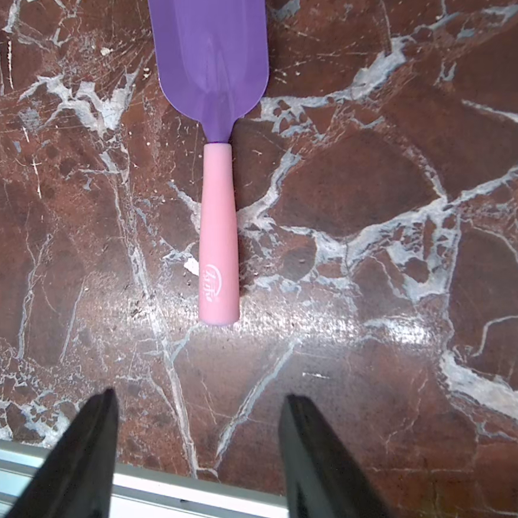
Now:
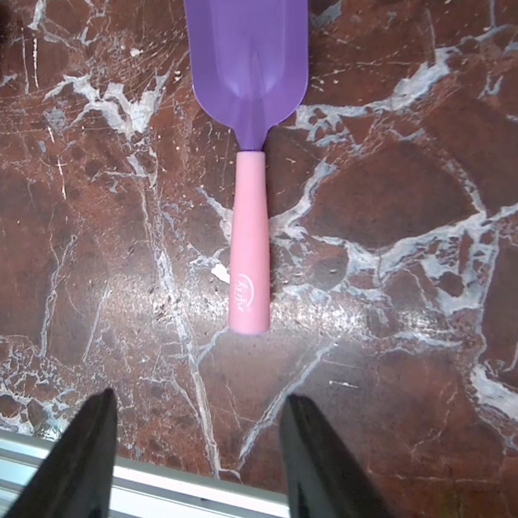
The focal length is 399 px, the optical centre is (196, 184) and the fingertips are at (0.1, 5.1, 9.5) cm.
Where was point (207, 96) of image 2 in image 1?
[173, 91]
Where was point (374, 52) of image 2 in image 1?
[333, 44]
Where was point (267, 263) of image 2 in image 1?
[236, 254]
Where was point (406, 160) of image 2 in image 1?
[367, 148]
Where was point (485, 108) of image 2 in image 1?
[440, 94]
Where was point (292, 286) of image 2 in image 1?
[263, 277]
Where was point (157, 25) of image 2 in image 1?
[126, 24]
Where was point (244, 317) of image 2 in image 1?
[213, 308]
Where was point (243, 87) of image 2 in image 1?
[208, 81]
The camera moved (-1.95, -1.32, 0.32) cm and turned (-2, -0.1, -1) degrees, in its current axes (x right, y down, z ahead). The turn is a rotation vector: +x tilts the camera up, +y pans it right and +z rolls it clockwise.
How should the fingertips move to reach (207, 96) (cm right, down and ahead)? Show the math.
Match in image 1: (173, 91)
Lens distortion: small
Without the rotation = (173, 91) rotated by (2, 0.1, 1) degrees = (175, 76)
Shift in x = 175 − 207 = -32 px
Pixels from centre = 175 − 196 = -21 px
Depth = (focal length × move right − pixels from centre × move ahead) ÷ shift = (399 × (-1.95) − (-21) × 0.32) ÷ (-32) = (-778.05 − (-6.72)) ÷ (-32) = -771.33 ÷ (-32) = 24.1 cm
Right of the camera ≈ 0.7 cm
Down from the camera ≈ -4.9 cm
Offset = (right, down, depth) − fingertips = (0.7, -4.9, 24.1) − (0.1, 5.1, 9.5) = (0.6, -10.0, 14.6) cm
If I closed now, would that point be between the fingertips? no
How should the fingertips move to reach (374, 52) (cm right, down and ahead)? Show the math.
Match in image 1: (333, 44)
Lens distortion: small
Without the rotation = (333, 44) rotated by (2, 0.1, 1) degrees = (338, 31)
Shift in x = 338 − 374 = -36 px
Pixels from centre = 338 − 196 = 142 px
Depth = (focal length × move right − pixels from centre × move ahead) ÷ shift = (399 × (-1.95) − 142 × 0.32) ÷ (-36) = (-778.05 − 45.44) ÷ (-36) = -823.49 ÷ (-36) = 22.9 cm
Right of the camera ≈ 10.2 cm
Down from the camera ≈ -7.1 cm
Offset = (right, down, depth) − fingertips = (10.2, -7.1, 22.9) − (0.1, 5.1, 9.5) = (10.1, -12.2, 13.4) cm
If I closed now, would that point be between the fingertips? no
